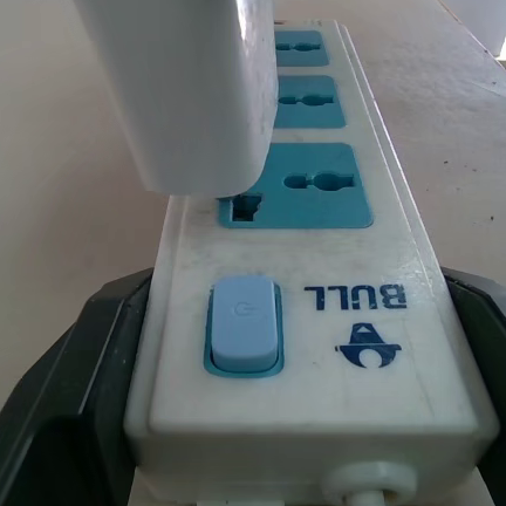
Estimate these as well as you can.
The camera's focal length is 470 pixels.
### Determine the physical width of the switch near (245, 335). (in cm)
1.1 cm

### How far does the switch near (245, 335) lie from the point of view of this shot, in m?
0.076 m

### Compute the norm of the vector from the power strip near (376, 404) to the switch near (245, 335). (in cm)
2.3 cm

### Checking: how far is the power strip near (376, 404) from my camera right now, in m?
0.070 m

